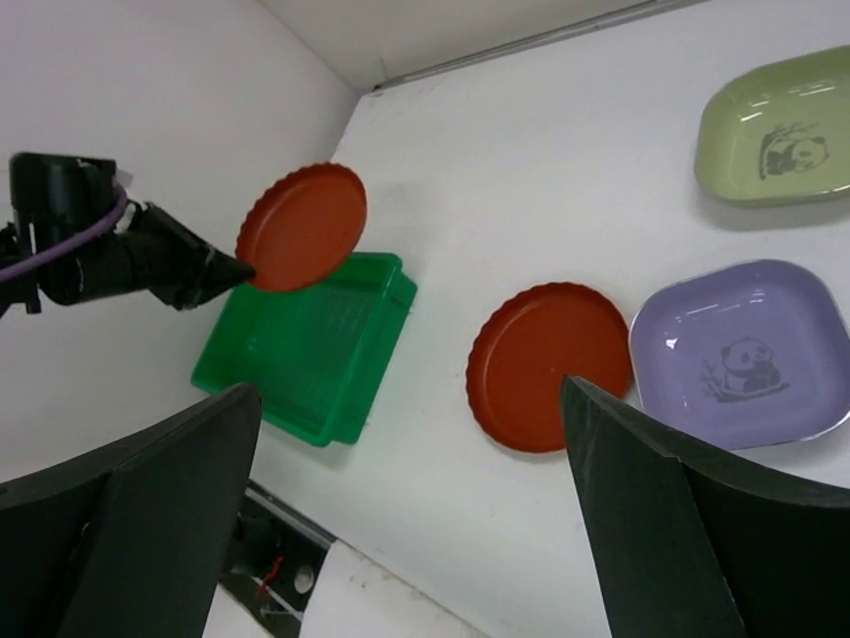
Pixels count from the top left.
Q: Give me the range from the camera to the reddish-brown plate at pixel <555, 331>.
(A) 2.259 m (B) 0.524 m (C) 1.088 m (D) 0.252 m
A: B
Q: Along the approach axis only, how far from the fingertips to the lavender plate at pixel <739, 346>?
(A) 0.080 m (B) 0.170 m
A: B
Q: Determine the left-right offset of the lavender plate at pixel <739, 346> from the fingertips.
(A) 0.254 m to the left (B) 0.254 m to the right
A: B
